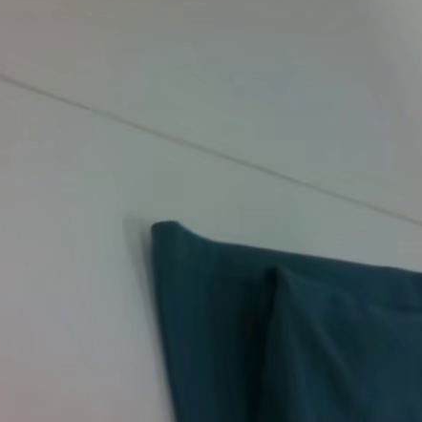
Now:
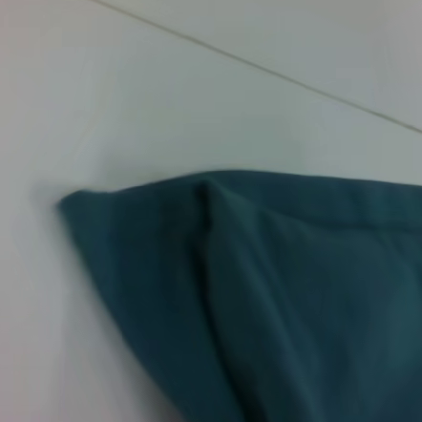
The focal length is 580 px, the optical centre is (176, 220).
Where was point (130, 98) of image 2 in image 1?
[213, 219]
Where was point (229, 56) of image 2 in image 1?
[293, 179]
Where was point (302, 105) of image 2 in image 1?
[362, 221]
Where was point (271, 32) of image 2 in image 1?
[326, 157]
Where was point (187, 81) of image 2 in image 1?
[260, 202]
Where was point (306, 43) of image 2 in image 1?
[358, 165]
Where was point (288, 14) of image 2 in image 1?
[339, 141]
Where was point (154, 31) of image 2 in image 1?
[227, 160]
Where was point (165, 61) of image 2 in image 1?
[239, 186]
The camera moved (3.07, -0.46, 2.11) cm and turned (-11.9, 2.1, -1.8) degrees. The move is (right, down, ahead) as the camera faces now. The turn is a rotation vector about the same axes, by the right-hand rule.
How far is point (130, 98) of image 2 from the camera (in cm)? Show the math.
Match in image 1: (213, 219)
Lens distortion: small
Corrected for the turn = (213, 219) rotated by (11.9, -2.1, 1.8) degrees = (194, 98)
Shift in x = 194 − 130 = 64 px
Pixels from centre = 194 − 176 = 18 px
Depth = (focal length × move right − pixels from centre × move ahead) ÷ shift = (580 × 3.07 − 18 × 2.11) ÷ 64 = (1780.6 − 37.98) ÷ 64 = 1742.62 ÷ 64 = 27.2 cm
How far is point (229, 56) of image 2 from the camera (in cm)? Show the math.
Match in image 1: (293, 179)
Lens distortion: small
Corrected for the turn = (293, 179) rotated by (11.9, -2.1, 1.8) degrees = (278, 59)
Shift in x = 278 − 229 = 49 px
Pixels from centre = 278 − 176 = 102 px
Depth = (focal length × move right − pixels from centre × move ahead) ÷ shift = (580 × 3.07 − 102 × 2.11) ÷ 49 = (1780.6 − 215.22) ÷ 49 = 1565.38 ÷ 49 = 31.9 cm
